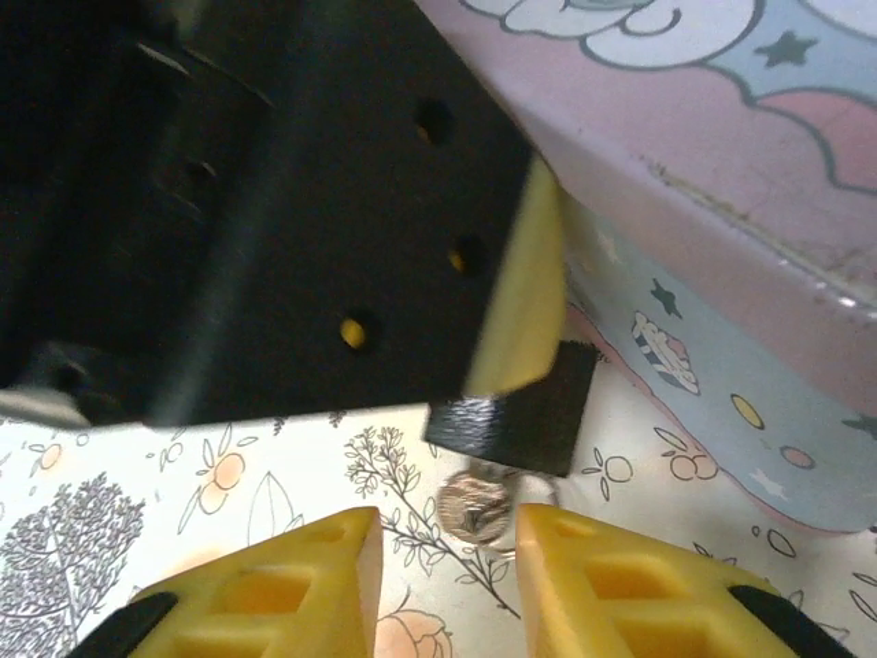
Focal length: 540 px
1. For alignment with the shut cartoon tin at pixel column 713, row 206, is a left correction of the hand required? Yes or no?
No
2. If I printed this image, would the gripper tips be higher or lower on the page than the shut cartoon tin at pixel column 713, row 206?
Lower
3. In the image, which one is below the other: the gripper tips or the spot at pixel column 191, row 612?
The spot at pixel column 191, row 612
